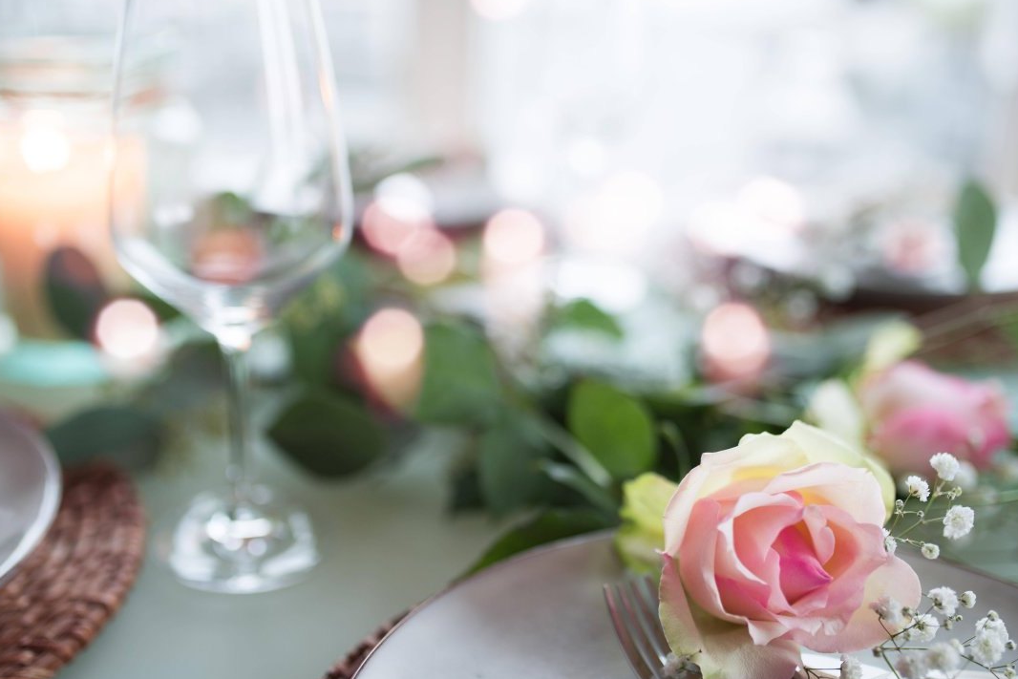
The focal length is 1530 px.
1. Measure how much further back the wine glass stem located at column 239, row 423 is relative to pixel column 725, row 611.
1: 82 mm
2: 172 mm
2
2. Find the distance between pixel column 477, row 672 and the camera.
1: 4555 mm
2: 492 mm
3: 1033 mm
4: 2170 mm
2
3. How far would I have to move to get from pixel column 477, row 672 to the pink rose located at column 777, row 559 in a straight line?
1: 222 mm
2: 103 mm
2
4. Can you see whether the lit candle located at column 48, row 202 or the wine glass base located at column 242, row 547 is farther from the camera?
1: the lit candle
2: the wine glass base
1
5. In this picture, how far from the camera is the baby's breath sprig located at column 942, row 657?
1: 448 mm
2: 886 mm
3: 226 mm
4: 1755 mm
1
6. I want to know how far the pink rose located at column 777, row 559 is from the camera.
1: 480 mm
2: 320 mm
1
